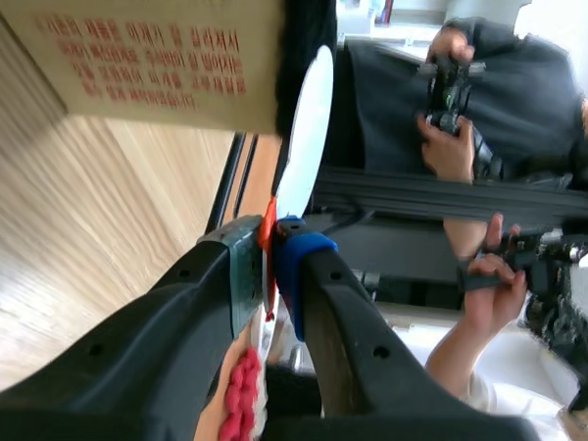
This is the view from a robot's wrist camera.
How far from the camera would you say point <493, 140> is, in inches? Reply in plain English.
I'd say 33.5 in.
Depth-wise, point <537, 14> or point <212, 134>: which comes first? Reply in plain English.
The closer one is point <212, 134>.
Can you tell how far point <522, 177> is from the camera, in inches? Reply in plain English.
Depth: 33.3 in.
Is point <87, 220> in excess of 3.9 in from the lens?
yes
What's the straight distance from point <242, 15> over to point <522, 177>, in inches? Reply in plain English.
Looks like 35.6 in.
